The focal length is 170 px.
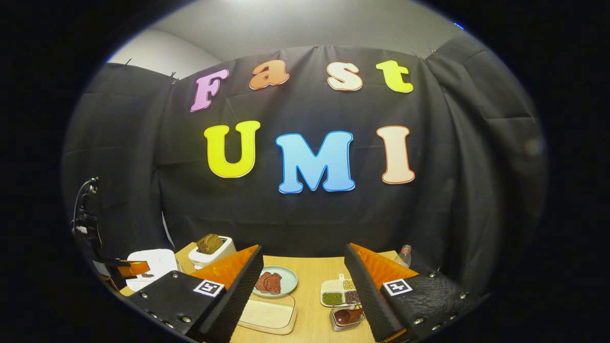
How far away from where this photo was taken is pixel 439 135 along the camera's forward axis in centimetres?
60.8

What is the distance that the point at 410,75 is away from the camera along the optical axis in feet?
2.148

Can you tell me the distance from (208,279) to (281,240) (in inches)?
28.48

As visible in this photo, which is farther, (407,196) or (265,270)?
(407,196)

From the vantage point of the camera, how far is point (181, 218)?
74.1cm

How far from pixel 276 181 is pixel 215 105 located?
60.7cm

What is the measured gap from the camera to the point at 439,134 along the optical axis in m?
0.607

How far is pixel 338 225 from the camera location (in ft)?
2.284

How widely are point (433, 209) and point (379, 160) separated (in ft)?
1.368

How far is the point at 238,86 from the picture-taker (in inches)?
29.15

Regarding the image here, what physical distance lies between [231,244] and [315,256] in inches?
15.96

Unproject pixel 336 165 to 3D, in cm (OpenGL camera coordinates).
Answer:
(13.5, 3.1, -70.1)

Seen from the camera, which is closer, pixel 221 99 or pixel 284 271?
pixel 284 271

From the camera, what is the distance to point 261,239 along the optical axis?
73.1 cm

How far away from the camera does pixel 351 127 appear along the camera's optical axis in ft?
2.286

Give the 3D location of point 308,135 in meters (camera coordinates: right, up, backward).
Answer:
(0.016, 0.183, -0.713)

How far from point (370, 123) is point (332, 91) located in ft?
0.839

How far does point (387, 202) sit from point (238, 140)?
775 mm

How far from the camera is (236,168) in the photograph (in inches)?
28.87

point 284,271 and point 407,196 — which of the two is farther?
point 407,196

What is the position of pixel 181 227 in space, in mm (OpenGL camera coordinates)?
(-755, -377, -735)
